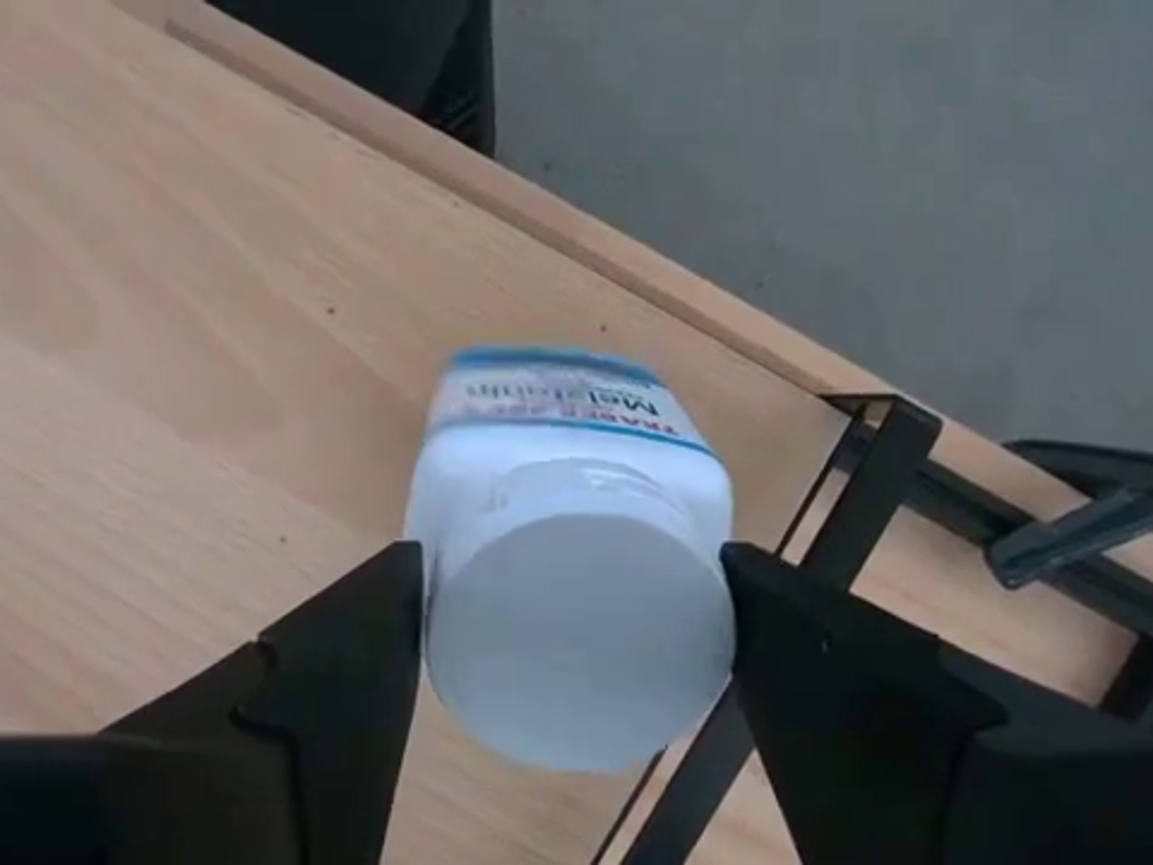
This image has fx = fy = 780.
Tell me if the white cap is wider than 3 inches.
Answer: no
Find the distance between the white-capped white bottle and the camera. Roughly is fine. Reply in plain English.
Answer: It's about 4 inches away.
The white cap is how far from the camera? Roughly is fine. Reply in plain English.
Answer: About 4 inches.
